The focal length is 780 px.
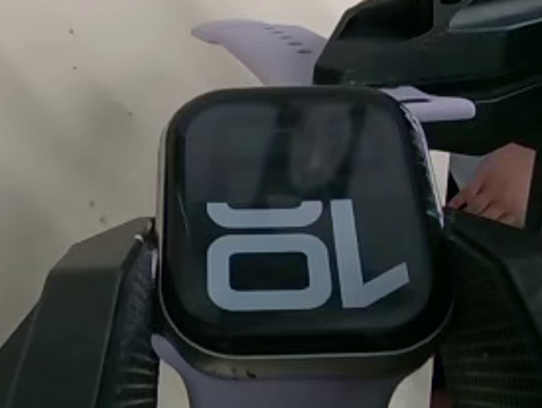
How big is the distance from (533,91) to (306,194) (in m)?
0.060

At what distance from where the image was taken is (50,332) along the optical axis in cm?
7.1

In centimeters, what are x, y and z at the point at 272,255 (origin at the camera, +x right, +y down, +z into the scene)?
(0.0, 0.6, 9.0)

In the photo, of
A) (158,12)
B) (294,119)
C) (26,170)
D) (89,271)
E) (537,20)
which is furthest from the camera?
(158,12)

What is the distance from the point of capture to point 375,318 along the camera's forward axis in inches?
3.41

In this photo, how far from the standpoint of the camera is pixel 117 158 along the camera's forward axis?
0.208 m

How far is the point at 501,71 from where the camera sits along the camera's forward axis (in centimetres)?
12.4

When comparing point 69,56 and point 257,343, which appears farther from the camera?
point 69,56

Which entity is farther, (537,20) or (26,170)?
(26,170)

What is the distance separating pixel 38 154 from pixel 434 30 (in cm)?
10.7

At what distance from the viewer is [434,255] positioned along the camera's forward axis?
0.300ft

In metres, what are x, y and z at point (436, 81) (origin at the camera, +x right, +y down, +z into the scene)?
(0.025, -0.019, 0.119)

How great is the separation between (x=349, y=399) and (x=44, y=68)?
0.142 metres

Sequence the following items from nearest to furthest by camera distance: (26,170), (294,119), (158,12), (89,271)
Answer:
(89,271), (294,119), (26,170), (158,12)

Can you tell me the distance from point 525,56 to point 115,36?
0.460 feet

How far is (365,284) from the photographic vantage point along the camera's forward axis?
0.089 m

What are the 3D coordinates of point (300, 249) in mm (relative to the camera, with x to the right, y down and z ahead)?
(3, 5, 91)

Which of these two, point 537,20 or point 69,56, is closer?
point 537,20

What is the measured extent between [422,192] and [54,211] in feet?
0.363

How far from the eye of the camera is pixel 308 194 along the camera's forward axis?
9.5cm

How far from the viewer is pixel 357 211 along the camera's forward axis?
9.4cm

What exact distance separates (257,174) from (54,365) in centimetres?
3.9

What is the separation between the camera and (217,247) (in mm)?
91
